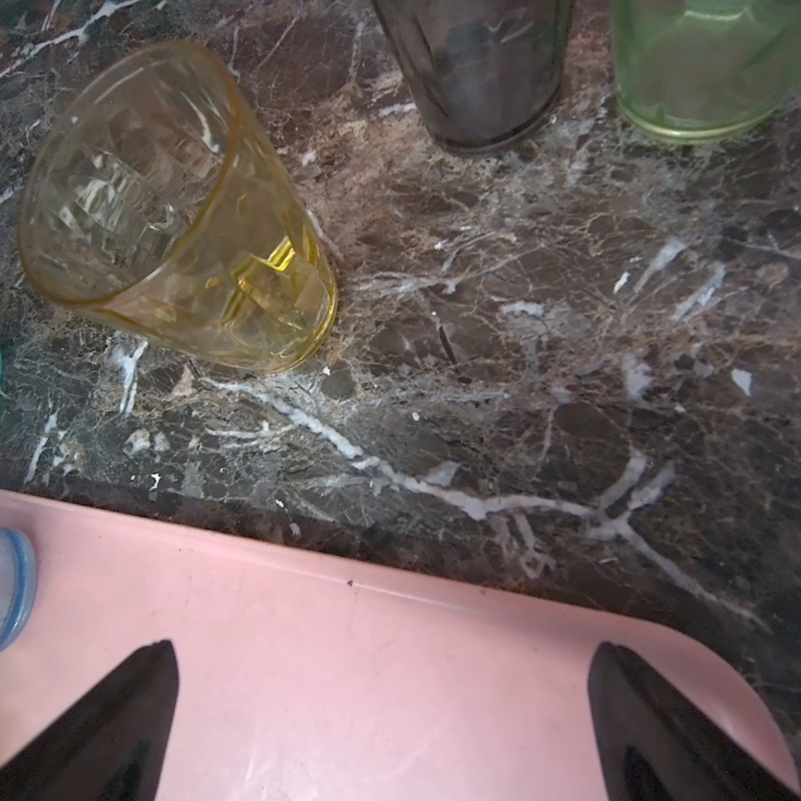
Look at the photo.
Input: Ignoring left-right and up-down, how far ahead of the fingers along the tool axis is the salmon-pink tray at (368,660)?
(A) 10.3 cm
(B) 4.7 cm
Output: (B) 4.7 cm
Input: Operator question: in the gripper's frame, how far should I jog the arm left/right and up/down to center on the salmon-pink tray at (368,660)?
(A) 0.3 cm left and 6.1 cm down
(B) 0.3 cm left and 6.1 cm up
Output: (A) 0.3 cm left and 6.1 cm down
